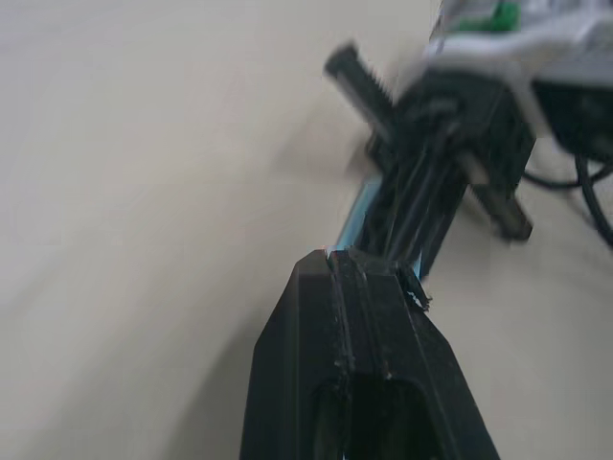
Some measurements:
Depth-wise, of the point at <385, 316> and the point at <428, 211>, the nearer is the point at <385, 316>.
The distance between the lens and the point at <433, 144> is 13.6 centimetres.
The z-distance from the camera to the point at <354, 59> is 13.9 centimetres.
Between the point at <359, 186> and the point at <456, 86>, the lens is nearest to the point at <456, 86>.
Going straight from the point at <447, 160> to the point at <354, 59> covers 5.0 centimetres.
As far as I can tell, the point at <447, 160> is 13.6 centimetres from the camera.
The vector from the point at <456, 86> to the point at <428, 211> has a length of 4.8 centimetres.
